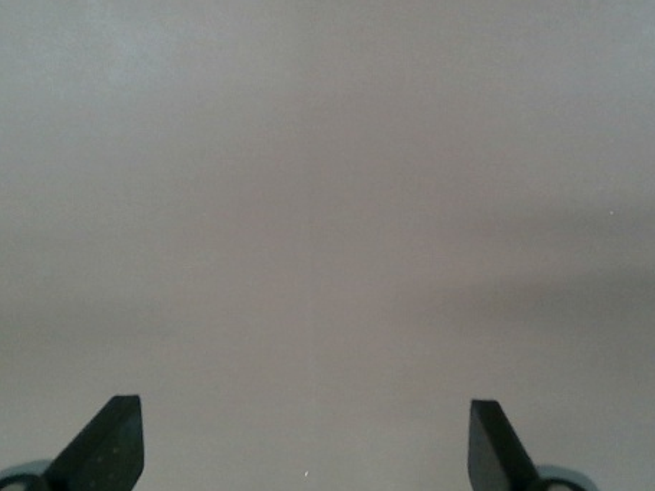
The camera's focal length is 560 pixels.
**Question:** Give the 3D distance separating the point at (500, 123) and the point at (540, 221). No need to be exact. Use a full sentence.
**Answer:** Measured point to point, the point at (500, 123) and the point at (540, 221) are 0.11 m apart.

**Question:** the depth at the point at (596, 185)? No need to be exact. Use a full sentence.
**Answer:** The camera sees the point at (596, 185) at a depth of 0.53 m.

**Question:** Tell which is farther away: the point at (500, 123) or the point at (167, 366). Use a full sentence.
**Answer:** Of the point at (500, 123) and the point at (167, 366), the camera is farther from the point at (167, 366).

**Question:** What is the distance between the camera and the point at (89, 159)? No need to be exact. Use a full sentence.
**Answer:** The point at (89, 159) has a depth from the camera of 0.56 m.

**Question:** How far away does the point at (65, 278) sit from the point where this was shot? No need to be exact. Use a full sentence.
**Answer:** As far as I can tell, the point at (65, 278) is 0.59 m from the camera.

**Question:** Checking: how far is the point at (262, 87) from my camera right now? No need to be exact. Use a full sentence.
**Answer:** The picture puts the point at (262, 87) at a depth of 0.53 m.

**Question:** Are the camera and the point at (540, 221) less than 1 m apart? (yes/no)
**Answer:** Yes.

